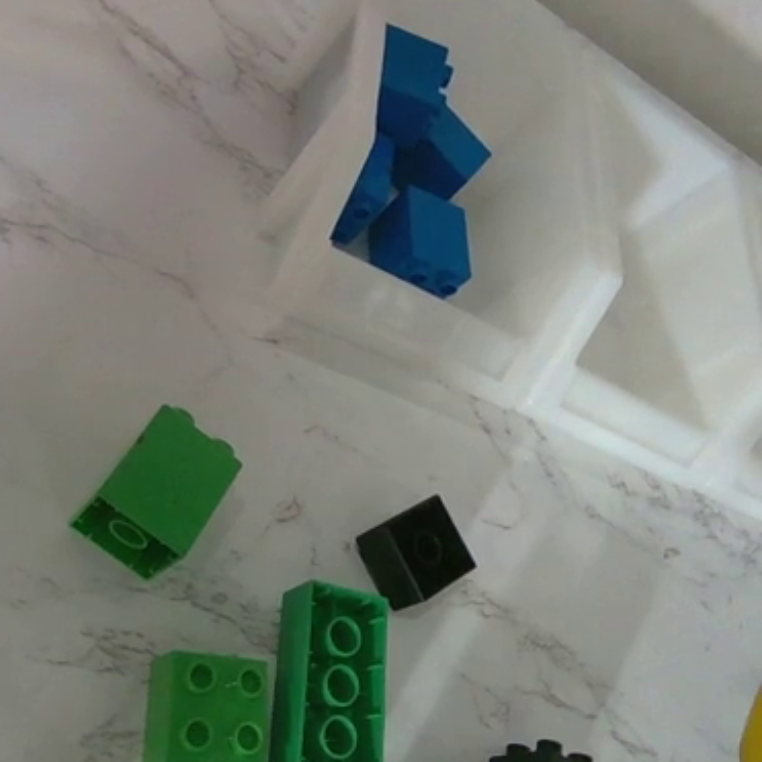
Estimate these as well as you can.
Query: Which is it in the photo: is the green brick at (146, 515) to the left or to the right of the green lego at (328, 705)?
Result: left
Query: On screen, is the green lego at (328, 705) positioned down or up compared with the green brick at (146, 515)?
Result: down
